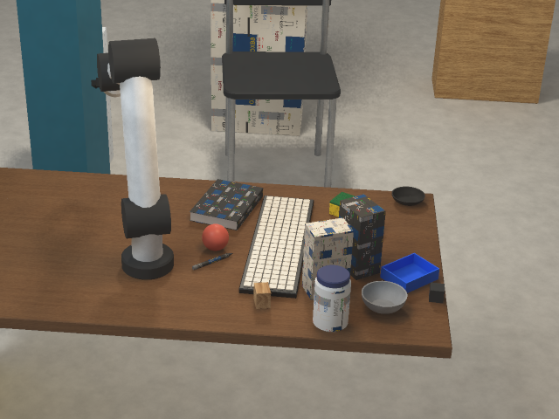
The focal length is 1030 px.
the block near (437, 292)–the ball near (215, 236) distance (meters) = 0.53
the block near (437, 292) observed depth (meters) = 2.29
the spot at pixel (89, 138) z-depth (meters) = 3.40
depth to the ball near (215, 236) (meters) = 2.42
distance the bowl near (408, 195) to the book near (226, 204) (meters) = 0.49
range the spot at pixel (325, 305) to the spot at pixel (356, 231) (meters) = 0.23
